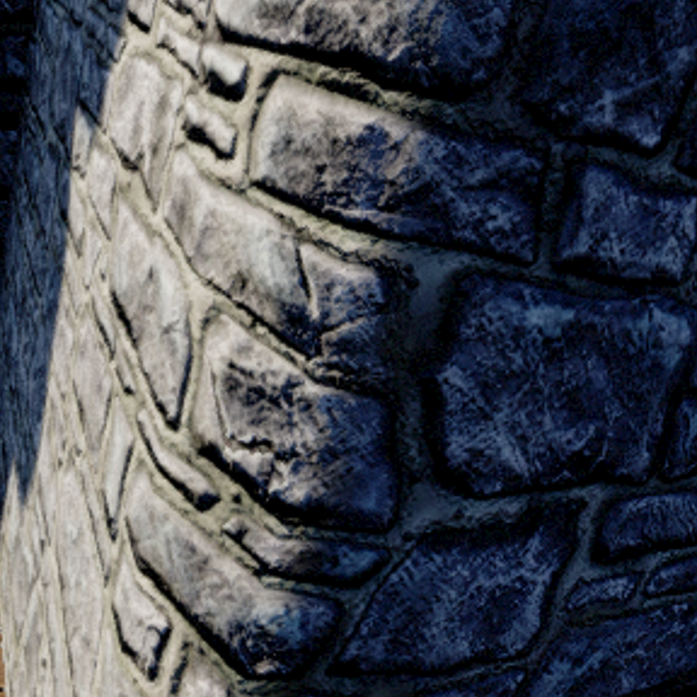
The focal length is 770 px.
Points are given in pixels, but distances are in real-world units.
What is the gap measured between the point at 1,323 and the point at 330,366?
188 inches

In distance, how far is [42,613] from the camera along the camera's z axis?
383 cm

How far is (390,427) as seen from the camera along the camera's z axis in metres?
1.89

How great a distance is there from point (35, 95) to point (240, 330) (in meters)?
3.79

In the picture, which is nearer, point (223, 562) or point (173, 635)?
point (223, 562)

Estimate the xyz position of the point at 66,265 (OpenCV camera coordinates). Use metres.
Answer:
(-1.28, -0.42, 3.67)

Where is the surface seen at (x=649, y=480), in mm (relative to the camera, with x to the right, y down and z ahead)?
(892, 368, 2335)

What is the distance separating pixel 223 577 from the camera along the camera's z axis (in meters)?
2.19

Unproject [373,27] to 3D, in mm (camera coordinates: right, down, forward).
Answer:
(50, -661, 1497)

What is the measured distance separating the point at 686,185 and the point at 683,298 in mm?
342

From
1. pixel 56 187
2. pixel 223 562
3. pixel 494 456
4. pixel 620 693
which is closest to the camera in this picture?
pixel 494 456

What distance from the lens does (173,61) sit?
223cm

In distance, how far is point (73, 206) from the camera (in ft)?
11.7

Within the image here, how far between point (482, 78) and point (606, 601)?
1748 millimetres

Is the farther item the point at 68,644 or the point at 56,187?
the point at 56,187

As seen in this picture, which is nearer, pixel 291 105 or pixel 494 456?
pixel 291 105

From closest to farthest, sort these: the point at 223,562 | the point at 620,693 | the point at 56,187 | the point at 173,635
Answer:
the point at 223,562
the point at 173,635
the point at 620,693
the point at 56,187

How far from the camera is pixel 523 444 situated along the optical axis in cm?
198

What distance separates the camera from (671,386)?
2160 millimetres

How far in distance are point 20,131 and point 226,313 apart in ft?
14.2

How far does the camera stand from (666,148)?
1697 millimetres

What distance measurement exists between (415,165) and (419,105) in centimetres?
13

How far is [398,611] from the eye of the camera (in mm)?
2150
